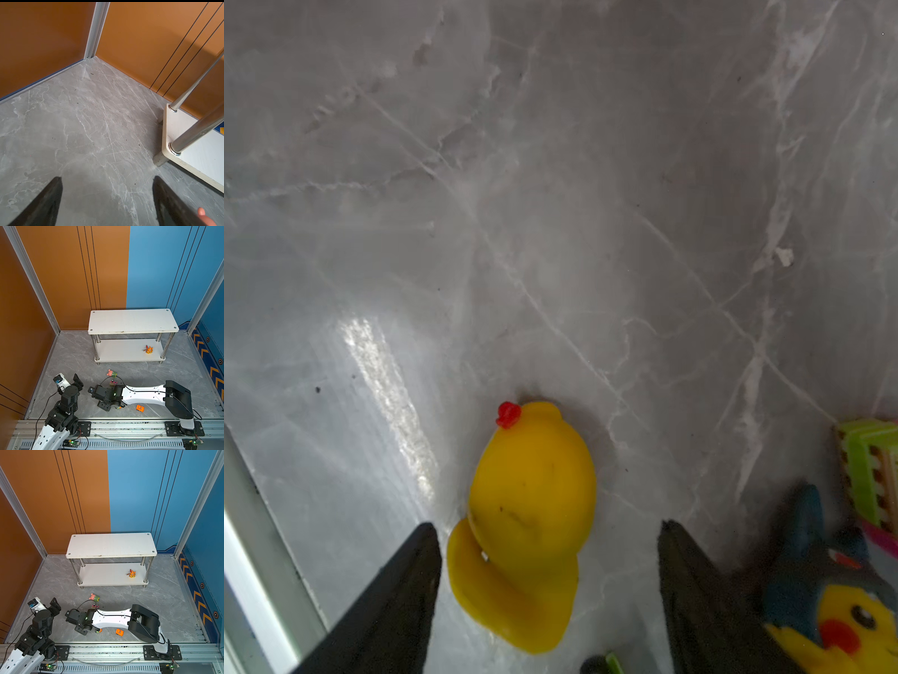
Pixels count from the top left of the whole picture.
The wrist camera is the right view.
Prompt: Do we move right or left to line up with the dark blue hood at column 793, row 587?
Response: right

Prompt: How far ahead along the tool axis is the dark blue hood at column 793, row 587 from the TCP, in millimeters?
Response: 8 mm

